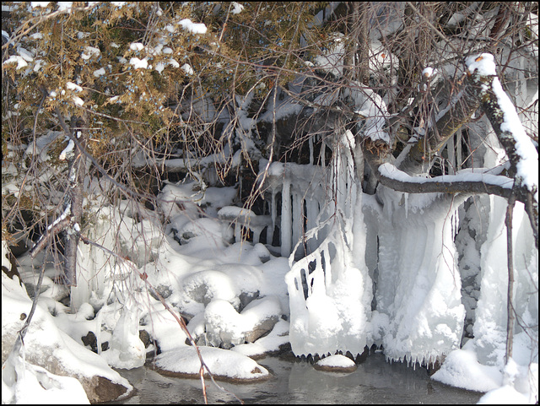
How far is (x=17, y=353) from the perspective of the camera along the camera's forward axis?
16.9ft

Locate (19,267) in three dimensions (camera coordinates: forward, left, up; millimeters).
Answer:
(8094, 3707, -950)

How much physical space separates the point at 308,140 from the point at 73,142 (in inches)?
166

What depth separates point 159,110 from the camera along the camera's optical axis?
5.92m

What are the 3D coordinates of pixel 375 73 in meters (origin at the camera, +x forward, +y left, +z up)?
(6.42, -1.24, 1.53)

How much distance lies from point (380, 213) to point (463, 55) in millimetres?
2643

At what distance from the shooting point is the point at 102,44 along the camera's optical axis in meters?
6.24

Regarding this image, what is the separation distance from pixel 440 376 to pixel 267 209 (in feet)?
15.3

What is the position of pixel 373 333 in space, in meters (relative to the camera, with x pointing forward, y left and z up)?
(7.45, -1.41, -1.78)

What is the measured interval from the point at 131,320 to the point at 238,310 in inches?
75.1

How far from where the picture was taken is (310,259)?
285 inches

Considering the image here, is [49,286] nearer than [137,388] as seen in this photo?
No

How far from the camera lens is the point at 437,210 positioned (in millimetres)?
6426

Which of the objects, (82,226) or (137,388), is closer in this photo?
(137,388)

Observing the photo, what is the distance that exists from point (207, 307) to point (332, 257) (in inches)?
78.6

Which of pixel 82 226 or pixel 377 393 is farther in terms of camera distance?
pixel 82 226

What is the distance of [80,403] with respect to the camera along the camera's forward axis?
16.6 feet

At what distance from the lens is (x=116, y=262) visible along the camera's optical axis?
5.47 m

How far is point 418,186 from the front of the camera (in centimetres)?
571

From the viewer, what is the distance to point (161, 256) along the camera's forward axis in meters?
8.83

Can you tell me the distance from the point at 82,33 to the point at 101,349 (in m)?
4.14
